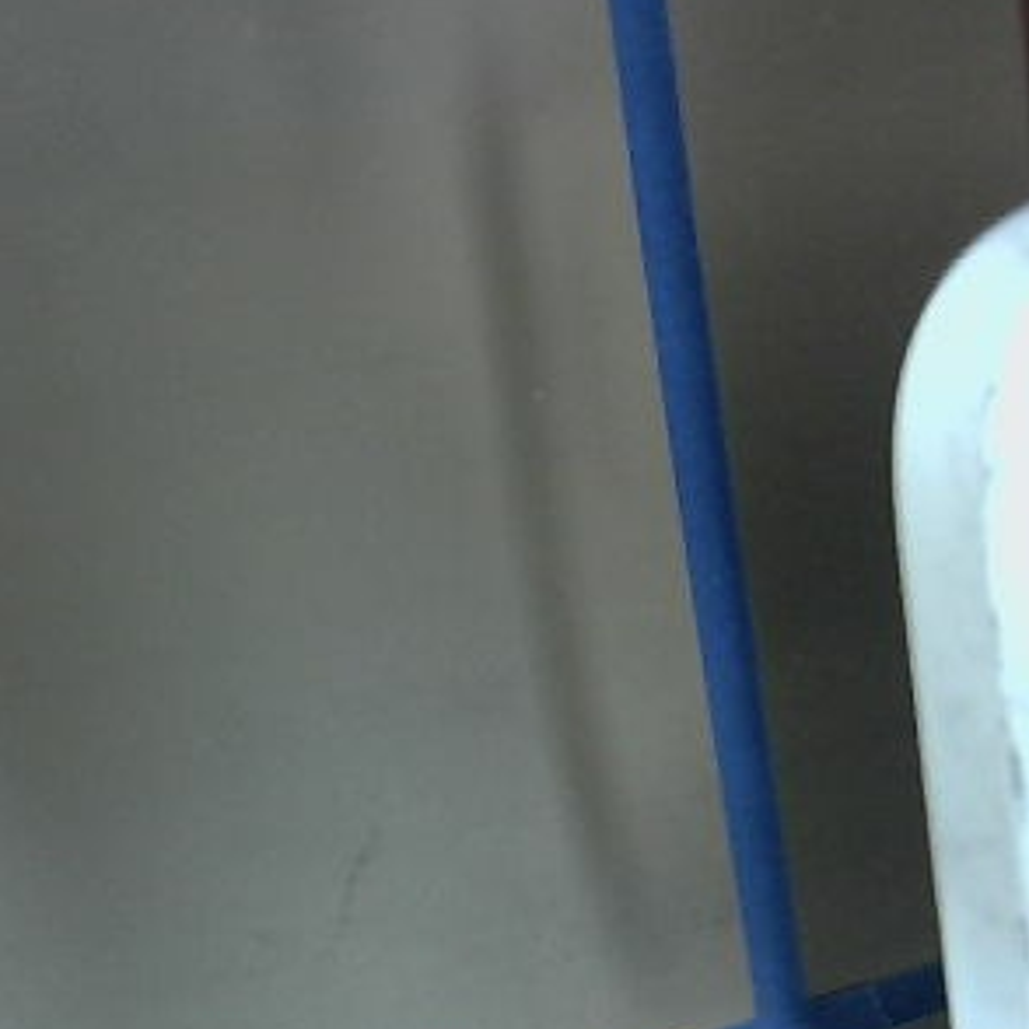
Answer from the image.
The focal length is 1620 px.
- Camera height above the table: 242 millimetres
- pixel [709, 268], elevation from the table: 0 millimetres
